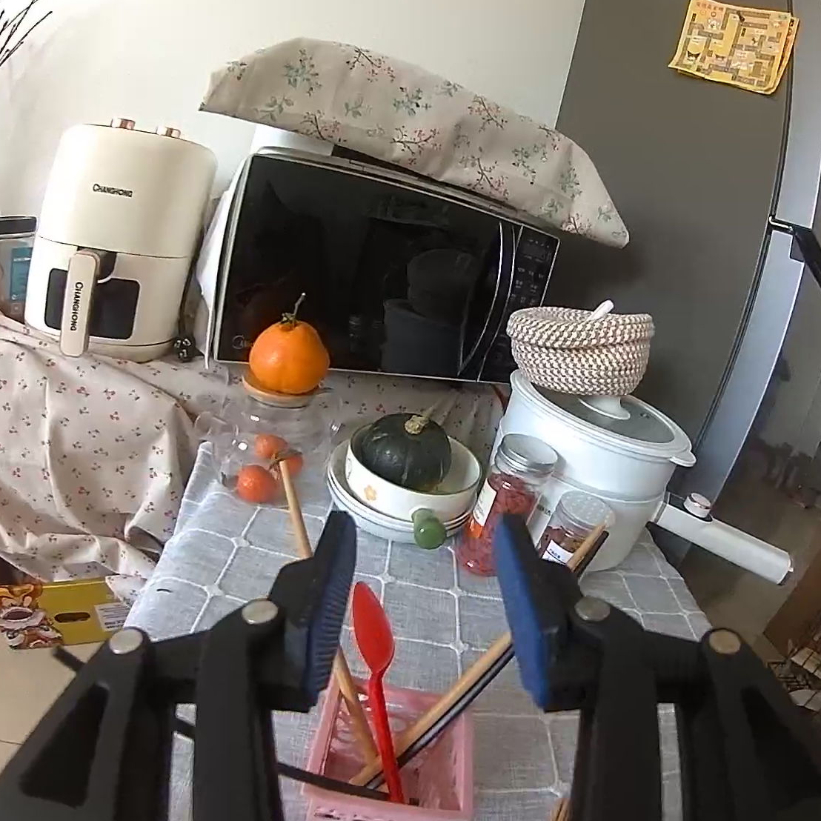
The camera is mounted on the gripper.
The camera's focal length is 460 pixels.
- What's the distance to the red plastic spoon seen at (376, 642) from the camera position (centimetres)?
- approx. 17.9 cm
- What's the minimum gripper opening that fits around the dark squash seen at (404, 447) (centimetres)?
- approx. 9.4 cm
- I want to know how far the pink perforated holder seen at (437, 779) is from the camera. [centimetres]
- approx. 18.9 cm
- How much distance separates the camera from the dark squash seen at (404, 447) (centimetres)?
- approx. 46.8 cm
